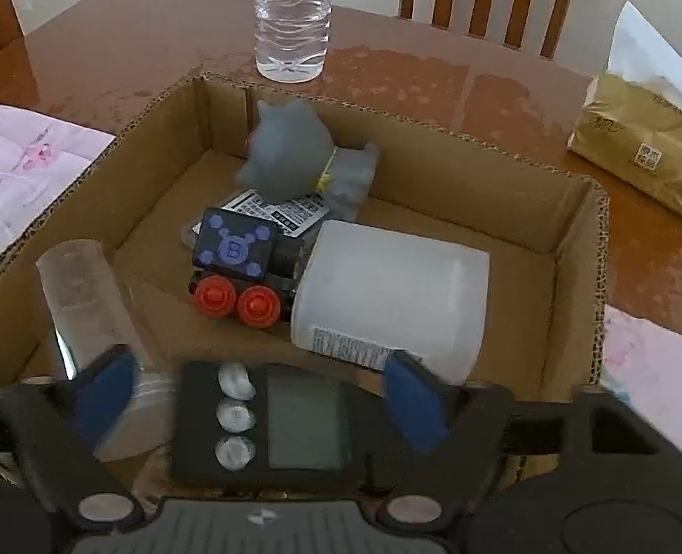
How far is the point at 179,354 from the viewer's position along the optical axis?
243mm

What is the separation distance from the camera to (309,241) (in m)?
0.28

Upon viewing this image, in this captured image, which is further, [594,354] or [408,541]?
[594,354]

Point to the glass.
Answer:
[83, 295]

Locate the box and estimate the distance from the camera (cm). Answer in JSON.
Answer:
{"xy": [577, 246], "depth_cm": 26.7}

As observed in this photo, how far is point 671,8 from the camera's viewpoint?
33.76 inches

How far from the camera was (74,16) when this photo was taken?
1.632 feet

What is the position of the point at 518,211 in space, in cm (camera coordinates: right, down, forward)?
(10.3, -3.6, 28.9)

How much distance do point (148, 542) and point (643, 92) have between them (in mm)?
423

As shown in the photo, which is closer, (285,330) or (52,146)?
(285,330)

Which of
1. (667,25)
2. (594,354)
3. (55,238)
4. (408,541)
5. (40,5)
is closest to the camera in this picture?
(408,541)

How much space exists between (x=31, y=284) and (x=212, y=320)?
9.2cm

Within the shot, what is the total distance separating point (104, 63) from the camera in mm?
430

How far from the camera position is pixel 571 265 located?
265mm

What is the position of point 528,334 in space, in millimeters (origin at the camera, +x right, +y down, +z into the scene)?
(102, 32, 270)

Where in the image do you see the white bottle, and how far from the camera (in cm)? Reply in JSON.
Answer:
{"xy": [390, 302], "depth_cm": 22.1}

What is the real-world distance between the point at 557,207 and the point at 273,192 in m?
0.16

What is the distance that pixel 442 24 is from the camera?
40.56 inches

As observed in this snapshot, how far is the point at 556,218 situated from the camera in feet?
0.93

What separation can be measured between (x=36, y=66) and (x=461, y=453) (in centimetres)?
53.3
